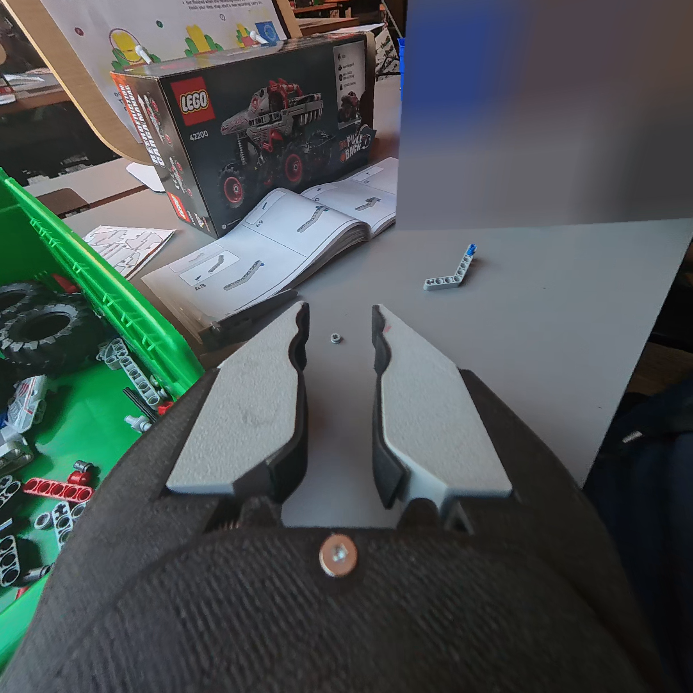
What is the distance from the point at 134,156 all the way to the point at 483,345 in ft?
1.328

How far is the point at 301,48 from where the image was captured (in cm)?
30.3

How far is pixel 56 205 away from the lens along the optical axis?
41.9cm

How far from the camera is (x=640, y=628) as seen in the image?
4.8cm

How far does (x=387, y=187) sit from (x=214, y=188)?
214 millimetres

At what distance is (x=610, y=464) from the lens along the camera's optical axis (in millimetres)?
197

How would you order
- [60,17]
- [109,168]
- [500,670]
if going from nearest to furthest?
1. [500,670]
2. [60,17]
3. [109,168]

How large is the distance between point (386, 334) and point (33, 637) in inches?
3.87

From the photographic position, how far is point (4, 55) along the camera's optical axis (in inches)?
40.97

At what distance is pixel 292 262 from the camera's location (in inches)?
11.23

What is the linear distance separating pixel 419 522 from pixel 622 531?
0.645ft

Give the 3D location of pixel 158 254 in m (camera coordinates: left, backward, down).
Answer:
(0.201, -0.328, -0.099)

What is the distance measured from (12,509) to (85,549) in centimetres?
17.7

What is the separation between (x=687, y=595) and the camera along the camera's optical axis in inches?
5.82

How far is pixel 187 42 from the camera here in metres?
0.355

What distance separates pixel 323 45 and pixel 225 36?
0.164 m

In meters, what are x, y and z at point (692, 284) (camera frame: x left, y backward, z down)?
(-1.271, -1.173, -0.234)

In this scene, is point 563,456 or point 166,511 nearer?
point 166,511

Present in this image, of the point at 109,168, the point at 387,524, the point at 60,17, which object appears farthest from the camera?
the point at 109,168

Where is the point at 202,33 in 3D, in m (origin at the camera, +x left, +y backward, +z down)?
(0.176, -0.365, -0.381)

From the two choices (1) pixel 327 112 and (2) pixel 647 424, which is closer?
(2) pixel 647 424

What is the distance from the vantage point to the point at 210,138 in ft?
0.917

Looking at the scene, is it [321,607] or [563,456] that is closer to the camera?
[321,607]
